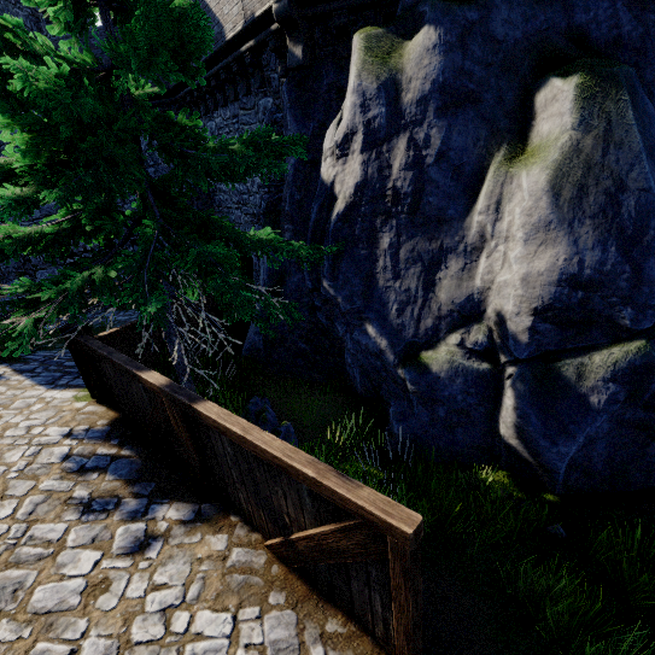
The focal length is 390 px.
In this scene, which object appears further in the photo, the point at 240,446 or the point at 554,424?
the point at 554,424

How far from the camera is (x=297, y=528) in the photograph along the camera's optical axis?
3.56m

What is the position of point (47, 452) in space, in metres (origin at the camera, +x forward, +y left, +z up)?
(5.21, 3.84, -1.73)

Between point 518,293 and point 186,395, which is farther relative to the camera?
point 518,293

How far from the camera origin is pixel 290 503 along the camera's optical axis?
3447mm

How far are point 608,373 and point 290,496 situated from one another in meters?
5.15

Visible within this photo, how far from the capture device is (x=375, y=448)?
7.46 m

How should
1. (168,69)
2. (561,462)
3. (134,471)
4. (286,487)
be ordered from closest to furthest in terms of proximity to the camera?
(286,487)
(134,471)
(168,69)
(561,462)

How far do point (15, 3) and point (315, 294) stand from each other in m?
19.2

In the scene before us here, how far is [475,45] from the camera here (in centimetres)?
698

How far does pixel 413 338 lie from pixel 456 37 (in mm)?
5298

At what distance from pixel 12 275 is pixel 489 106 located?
1120 inches

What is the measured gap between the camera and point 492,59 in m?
6.93

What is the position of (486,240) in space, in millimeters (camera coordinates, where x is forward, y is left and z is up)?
(6727, -2742, 1475)

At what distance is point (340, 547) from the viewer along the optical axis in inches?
117

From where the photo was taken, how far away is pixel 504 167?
6.64 meters

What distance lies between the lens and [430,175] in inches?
278

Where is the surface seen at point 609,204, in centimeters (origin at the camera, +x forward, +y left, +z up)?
(579, -416, 179)

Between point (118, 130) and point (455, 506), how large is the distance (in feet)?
24.5

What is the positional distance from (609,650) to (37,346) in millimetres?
12092

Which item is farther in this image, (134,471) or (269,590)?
(134,471)

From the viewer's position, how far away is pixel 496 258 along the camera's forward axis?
6.59 metres

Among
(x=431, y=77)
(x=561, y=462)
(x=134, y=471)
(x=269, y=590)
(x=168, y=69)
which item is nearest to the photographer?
(x=269, y=590)
